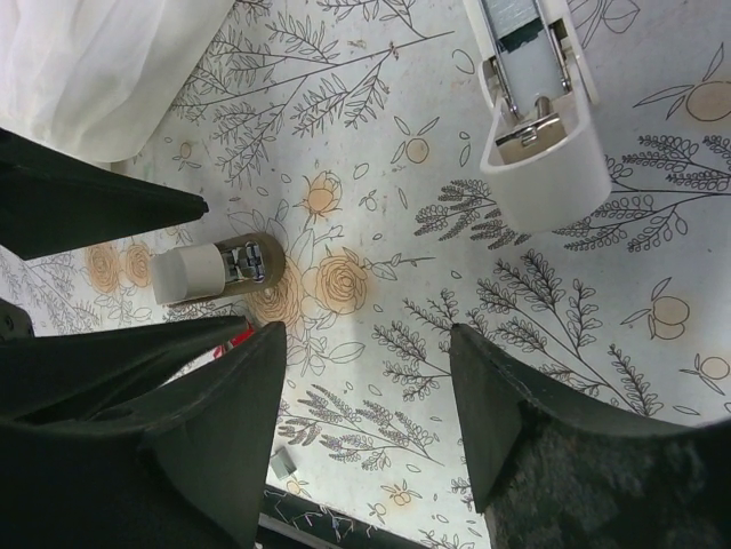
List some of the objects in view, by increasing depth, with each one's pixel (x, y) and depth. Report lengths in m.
white plastic device: [543, 161]; 0.080 m
white cloth: [88, 80]; 0.198 m
small gray block: [280, 462]; 0.228 m

